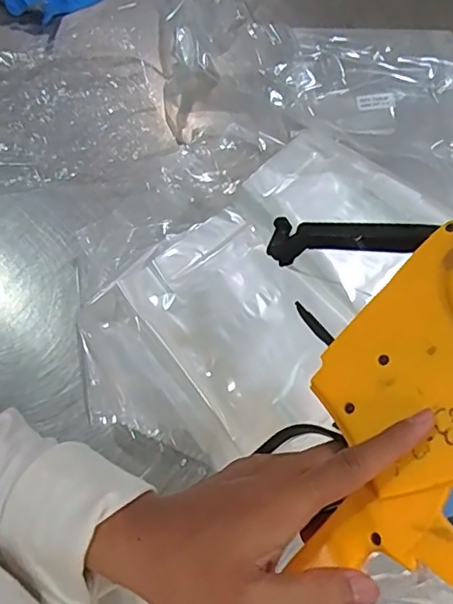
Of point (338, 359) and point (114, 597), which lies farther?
point (114, 597)

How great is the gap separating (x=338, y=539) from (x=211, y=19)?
55.4 centimetres

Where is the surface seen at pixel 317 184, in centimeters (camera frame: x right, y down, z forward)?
(9.6, -12.4, 56.3)

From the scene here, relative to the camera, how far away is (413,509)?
0.28 metres

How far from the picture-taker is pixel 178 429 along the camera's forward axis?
1.677ft

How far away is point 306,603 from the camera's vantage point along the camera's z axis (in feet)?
0.86

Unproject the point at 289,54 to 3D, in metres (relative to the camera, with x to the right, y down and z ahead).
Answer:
(0.072, -0.282, 0.592)

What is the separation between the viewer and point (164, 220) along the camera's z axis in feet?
1.91

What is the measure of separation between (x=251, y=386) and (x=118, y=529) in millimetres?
236

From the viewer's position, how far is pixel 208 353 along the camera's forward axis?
514mm

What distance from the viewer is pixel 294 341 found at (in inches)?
20.37

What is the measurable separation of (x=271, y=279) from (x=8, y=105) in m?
0.40

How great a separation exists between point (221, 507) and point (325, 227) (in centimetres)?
19.5

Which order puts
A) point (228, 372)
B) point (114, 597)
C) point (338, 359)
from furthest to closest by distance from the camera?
point (228, 372)
point (114, 597)
point (338, 359)

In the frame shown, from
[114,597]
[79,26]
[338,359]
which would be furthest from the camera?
[79,26]

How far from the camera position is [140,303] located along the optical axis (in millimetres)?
515

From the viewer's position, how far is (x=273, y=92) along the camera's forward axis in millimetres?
587

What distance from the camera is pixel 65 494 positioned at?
30.2 cm

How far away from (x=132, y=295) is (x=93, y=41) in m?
0.35

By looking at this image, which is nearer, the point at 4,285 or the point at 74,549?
the point at 74,549

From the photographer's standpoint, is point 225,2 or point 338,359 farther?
point 225,2

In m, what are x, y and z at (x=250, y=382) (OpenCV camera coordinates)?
(0.021, 0.074, 0.509)

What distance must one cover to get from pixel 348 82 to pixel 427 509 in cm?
50.4
